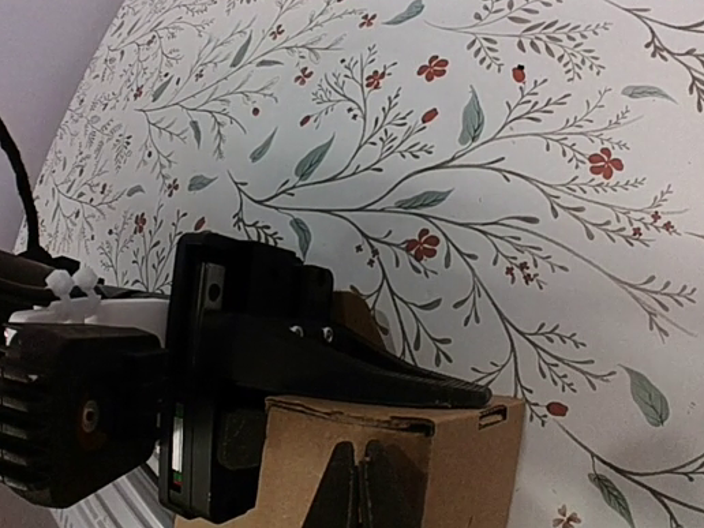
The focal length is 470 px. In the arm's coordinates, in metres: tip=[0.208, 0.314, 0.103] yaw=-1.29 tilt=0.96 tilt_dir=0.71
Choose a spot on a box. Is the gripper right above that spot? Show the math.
Box: pixel (456, 455)
Where the gripper would land: (368, 456)
Gap right in the picture ~ 0.014 m
Gap up in the picture ~ -0.002 m
Picture right, in the arm's axes = (cos(yaw), sin(yaw)) = (cos(-1.29), sin(-1.29)) = (0.277, -0.961)
Picture up, in the arm's axes = (-sin(yaw), cos(yaw)) = (0.961, 0.277)
Move = gap right * picture right + gap up * picture up = 0.014 * (0.277, -0.961) + (-0.002) * (0.961, 0.277) = (0.002, -0.014) m
Goal = tip + move = (0.208, 0.314) + (0.002, -0.014) = (0.210, 0.300) m
Length of the move = sqrt(0.002**2 + (-0.014)**2) = 0.014 m
Lined up (within 0.02 m)? 0.014 < 0.02, so yes
